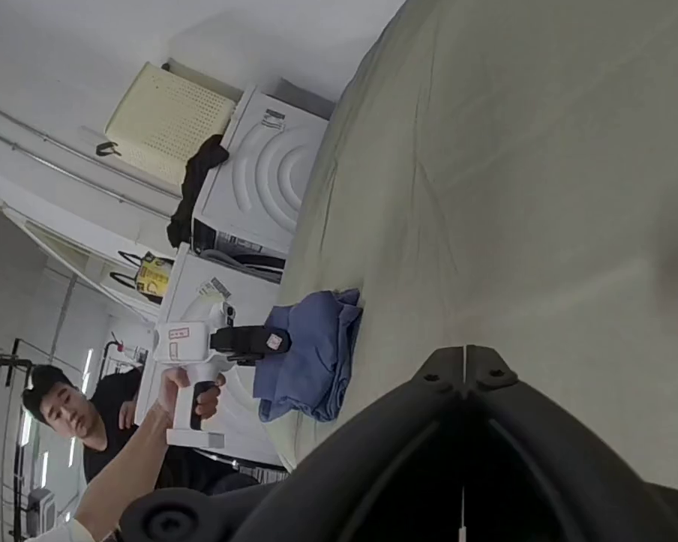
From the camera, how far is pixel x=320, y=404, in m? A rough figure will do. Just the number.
0.54

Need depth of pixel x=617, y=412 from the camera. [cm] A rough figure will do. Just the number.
15

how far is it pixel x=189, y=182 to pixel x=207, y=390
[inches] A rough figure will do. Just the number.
40

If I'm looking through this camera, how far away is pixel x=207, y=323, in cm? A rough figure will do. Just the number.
63

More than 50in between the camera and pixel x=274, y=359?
No.

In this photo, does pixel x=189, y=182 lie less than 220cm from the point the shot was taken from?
Yes.

